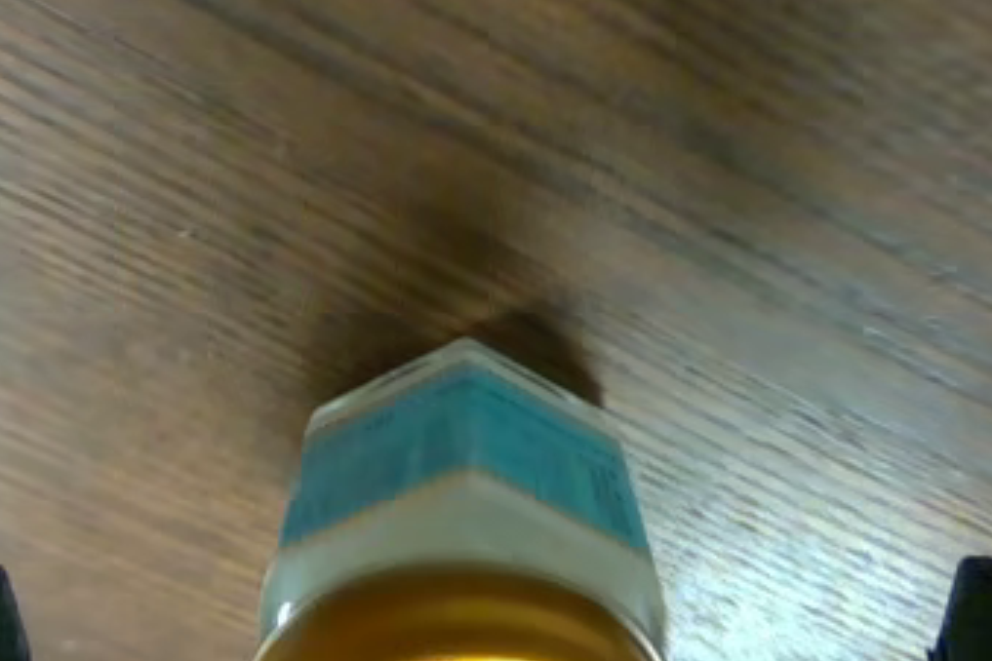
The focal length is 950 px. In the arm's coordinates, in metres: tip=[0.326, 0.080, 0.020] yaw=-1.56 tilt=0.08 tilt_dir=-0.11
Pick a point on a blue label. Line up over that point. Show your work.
Blue label: pixel (466, 422)
Going straight down, the gripper lands at: (483, 617)
Offset right in the image ≈ -0.002 m
Offset up in the image ≈ 0.016 m
Image right, in the arm's axes = (cos(yaw), sin(yaw)) = (cos(-1.56), sin(-1.56)) = (0.011, -1.000)
Image up, in the arm's axes = (-sin(yaw), cos(yaw)) = (1.000, 0.011)
Move = offset right × image right + offset up × image up = -0.002 × (0.011, -1.000) + 0.016 × (1.000, 0.011) = (0.016, 0.002) m
Goal = tip + move = (0.326, 0.080) + (0.016, 0.002) = (0.342, 0.082) m
Distance to move = √(0.016² + 0.002²) = 0.016 m
Lined up before moving (within 0.02 m)? 0.016 < 0.02, so yes
